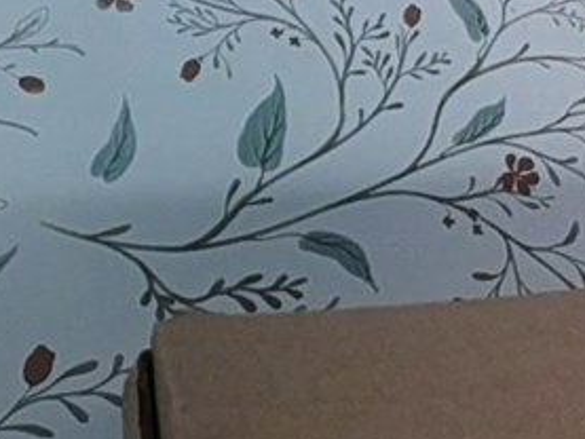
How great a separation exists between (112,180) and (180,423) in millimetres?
134

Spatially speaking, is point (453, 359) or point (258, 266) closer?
point (453, 359)

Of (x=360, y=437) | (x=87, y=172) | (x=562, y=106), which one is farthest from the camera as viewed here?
(x=562, y=106)

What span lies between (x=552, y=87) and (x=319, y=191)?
102 mm

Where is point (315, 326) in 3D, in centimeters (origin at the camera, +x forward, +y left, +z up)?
(10.7, -0.4, -1.6)

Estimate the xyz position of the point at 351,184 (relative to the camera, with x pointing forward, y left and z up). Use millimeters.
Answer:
(221, -18, 11)

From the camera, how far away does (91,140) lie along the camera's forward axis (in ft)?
0.67

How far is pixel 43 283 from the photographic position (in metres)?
0.19

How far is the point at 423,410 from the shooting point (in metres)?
0.09

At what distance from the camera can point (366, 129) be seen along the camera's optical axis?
8.97 inches

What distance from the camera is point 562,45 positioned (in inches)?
10.23

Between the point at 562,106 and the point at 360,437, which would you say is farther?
the point at 562,106

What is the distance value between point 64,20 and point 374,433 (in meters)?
0.18

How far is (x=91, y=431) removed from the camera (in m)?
0.18

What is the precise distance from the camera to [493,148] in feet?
0.78

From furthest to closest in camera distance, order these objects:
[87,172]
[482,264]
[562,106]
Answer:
[562,106] → [482,264] → [87,172]

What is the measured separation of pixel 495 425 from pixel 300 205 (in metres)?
0.14

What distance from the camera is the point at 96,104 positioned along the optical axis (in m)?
0.21

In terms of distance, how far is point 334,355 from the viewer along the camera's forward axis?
0.10 m

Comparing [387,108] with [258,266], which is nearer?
[258,266]

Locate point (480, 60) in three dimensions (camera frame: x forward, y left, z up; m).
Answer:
(0.247, -0.068, 0.056)

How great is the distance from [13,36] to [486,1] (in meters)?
0.17
